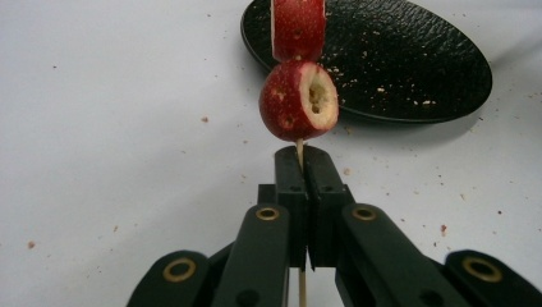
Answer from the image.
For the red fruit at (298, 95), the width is 24 millimetres.
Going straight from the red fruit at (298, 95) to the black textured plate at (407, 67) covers 202 millimetres.
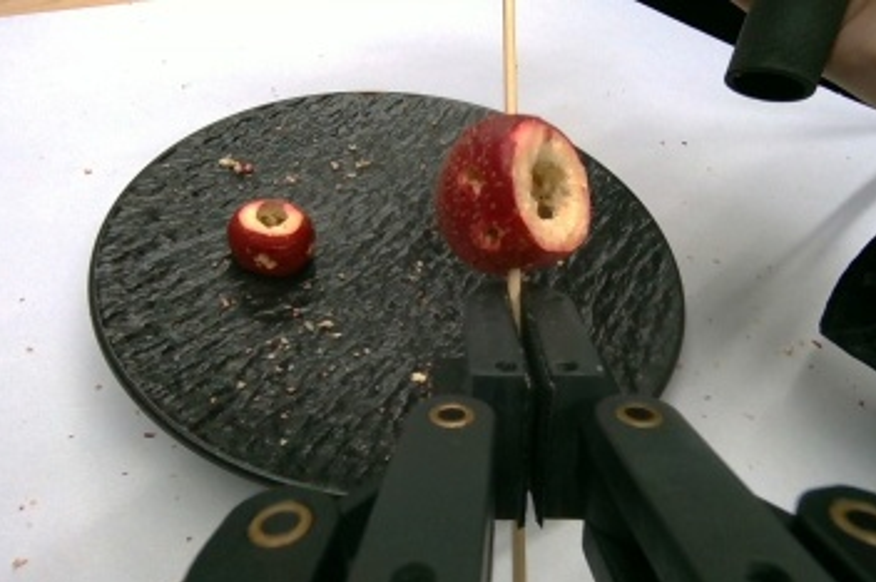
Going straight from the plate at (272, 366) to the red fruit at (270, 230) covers 49 millimetres.
